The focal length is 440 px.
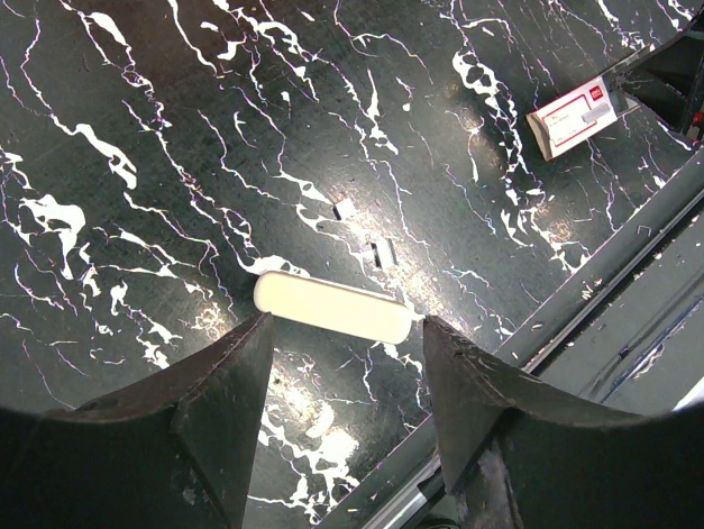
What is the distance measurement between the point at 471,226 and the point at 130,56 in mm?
272

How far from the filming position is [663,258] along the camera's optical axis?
1.265 feet

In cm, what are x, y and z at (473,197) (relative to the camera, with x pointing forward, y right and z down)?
(34.7, 9.6, -5.3)

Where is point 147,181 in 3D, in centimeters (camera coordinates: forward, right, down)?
(29.8, -14.0, -5.7)

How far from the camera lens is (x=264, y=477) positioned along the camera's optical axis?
326 mm

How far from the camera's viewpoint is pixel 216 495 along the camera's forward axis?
0.298 ft

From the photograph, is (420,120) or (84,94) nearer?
(84,94)

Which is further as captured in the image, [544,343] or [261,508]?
[544,343]

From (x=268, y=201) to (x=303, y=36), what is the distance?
0.121 meters

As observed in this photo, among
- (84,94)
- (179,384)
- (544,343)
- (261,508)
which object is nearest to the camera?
(179,384)

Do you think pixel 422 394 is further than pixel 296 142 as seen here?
Yes

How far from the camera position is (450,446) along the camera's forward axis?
11.0cm

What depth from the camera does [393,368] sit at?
0.341 m

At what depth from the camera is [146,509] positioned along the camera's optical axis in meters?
0.065

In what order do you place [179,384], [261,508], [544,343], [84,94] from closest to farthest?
[179,384]
[84,94]
[261,508]
[544,343]

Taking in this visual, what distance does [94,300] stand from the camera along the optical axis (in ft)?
0.970

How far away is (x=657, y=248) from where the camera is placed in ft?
1.267

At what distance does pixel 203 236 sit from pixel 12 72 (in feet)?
0.510

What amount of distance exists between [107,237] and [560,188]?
349mm

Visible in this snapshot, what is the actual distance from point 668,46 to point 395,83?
18.1 centimetres

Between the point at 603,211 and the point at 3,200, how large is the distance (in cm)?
45.0

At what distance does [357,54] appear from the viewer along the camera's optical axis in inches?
12.69

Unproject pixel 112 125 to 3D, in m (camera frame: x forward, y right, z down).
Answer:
(0.292, -0.160, -0.093)
